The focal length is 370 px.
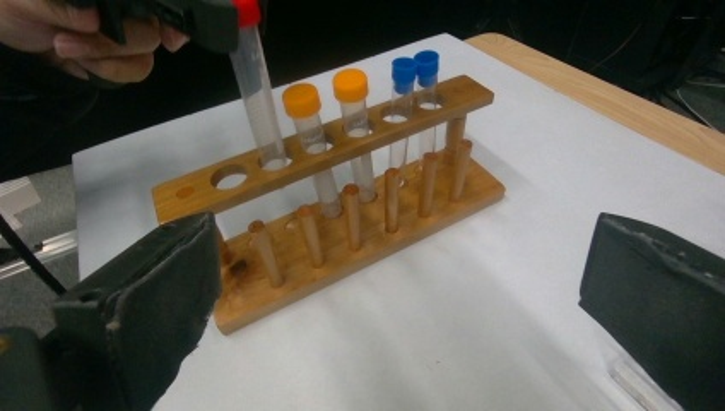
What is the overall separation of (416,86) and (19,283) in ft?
4.435

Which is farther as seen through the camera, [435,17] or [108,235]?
[435,17]

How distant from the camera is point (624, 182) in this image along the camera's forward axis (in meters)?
0.319

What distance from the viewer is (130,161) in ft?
1.253

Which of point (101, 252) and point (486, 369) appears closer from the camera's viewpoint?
point (486, 369)

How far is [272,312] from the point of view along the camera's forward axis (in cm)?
25.3

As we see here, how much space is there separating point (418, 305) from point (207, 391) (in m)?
0.141

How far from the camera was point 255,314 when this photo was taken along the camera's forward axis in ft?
0.805

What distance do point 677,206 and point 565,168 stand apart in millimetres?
87

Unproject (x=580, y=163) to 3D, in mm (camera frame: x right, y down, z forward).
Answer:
(200, -38, 339)

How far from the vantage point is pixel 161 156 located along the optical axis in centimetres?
38.4

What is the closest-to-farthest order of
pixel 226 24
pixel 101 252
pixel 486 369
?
pixel 226 24 < pixel 486 369 < pixel 101 252

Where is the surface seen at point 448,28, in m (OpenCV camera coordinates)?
(0.325, -0.659, 1.383)

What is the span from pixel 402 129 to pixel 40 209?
1559mm

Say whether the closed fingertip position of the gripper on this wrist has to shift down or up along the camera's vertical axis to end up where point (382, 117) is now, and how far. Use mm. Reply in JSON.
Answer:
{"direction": "up", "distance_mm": 69}

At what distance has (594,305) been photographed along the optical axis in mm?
82

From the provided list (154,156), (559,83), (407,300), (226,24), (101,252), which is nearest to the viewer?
(226,24)

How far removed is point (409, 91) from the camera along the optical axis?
0.246 m

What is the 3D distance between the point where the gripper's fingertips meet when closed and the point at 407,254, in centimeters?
17.5

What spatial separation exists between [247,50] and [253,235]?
0.097 metres

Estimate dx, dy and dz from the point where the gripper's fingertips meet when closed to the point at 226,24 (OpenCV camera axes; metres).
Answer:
(-0.067, -0.084, 0.047)

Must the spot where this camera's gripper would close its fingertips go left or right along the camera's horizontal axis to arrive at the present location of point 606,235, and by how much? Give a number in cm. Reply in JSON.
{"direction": "right", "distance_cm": 4.2}

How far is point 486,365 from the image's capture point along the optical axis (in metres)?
0.223

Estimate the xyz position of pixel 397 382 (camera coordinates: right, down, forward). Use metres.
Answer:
(0.021, 0.105, 0.219)

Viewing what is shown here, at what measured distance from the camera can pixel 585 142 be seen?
358 millimetres

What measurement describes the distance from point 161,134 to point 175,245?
1.312 feet

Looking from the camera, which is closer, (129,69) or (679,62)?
(129,69)
